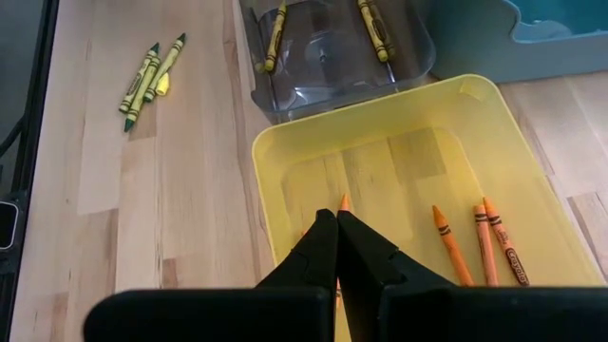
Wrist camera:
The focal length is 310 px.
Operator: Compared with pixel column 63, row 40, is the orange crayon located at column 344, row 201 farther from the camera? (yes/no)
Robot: No
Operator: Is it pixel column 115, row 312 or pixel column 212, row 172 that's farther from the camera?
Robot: pixel column 212, row 172
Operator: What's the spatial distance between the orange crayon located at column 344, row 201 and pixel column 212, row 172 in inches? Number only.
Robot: 5.1
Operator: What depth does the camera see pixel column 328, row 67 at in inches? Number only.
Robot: 12.7
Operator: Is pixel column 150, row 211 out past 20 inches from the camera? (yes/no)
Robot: No
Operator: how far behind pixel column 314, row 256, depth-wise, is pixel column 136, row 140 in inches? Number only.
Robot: 9.8
